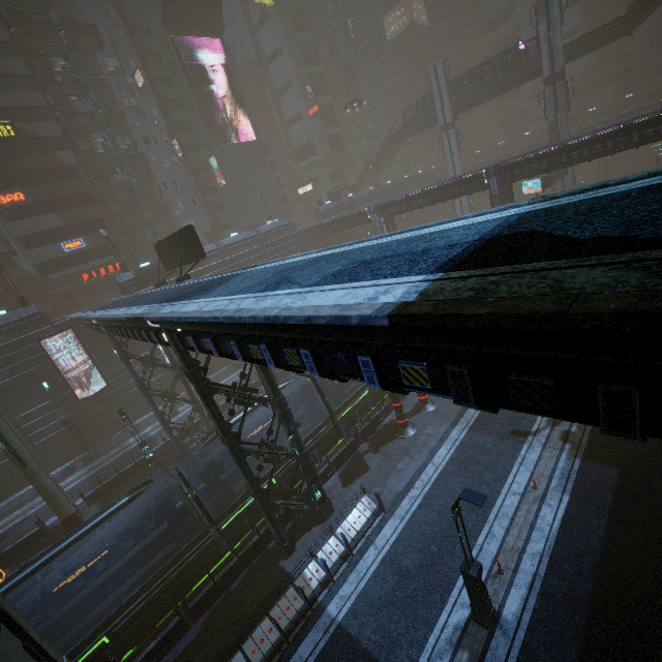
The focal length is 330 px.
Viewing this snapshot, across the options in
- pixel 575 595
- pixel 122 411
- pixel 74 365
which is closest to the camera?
pixel 575 595

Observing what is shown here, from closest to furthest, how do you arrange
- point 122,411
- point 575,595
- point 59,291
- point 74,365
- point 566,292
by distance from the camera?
point 566,292 < point 575,595 < point 122,411 < point 74,365 < point 59,291

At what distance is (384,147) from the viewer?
2402 inches

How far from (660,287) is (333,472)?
18.4 metres

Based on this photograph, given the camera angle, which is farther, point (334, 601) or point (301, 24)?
point (301, 24)

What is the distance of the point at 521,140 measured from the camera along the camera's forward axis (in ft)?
258

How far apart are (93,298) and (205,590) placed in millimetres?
40545

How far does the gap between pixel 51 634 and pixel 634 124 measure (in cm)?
4178

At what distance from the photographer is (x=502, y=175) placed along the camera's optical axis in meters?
28.6

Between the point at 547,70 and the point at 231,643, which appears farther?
the point at 547,70

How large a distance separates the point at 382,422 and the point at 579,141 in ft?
81.6

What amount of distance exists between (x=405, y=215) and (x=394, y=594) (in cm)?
6378

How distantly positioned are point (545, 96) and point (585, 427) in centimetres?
4556

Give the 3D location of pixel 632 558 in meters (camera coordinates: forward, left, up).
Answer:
(10.70, -9.74, -7.34)

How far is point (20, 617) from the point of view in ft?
30.1

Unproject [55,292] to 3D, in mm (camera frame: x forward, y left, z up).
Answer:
(39469, 32870, 4625)

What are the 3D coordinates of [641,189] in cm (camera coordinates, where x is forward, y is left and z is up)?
(412, -387, 176)

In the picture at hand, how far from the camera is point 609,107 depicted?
6681cm

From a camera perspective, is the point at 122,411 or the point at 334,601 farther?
the point at 122,411

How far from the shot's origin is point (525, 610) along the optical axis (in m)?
10.4

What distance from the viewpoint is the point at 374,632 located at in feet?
36.6

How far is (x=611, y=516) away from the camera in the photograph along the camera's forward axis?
1198 centimetres

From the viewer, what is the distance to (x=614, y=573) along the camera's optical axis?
1048 cm
